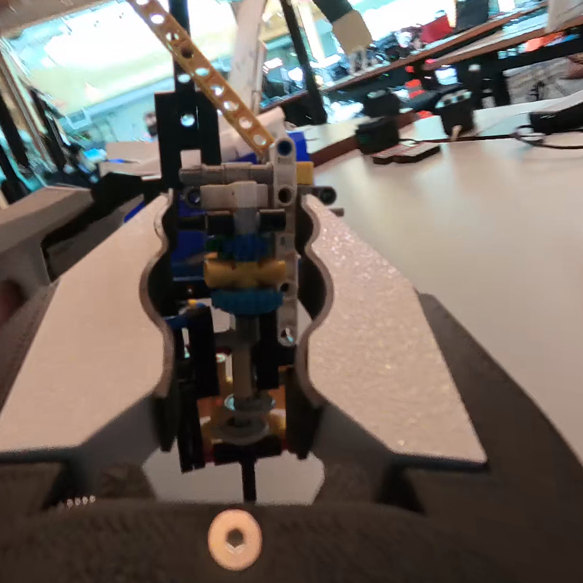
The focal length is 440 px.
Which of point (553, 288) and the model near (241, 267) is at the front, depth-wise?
model near (241, 267)
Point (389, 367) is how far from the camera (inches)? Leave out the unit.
3.2
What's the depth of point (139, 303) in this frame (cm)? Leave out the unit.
8.6
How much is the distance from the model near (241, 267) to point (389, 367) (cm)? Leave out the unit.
7.1
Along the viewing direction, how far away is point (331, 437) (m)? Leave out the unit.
0.076
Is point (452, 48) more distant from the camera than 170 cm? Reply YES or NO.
YES.
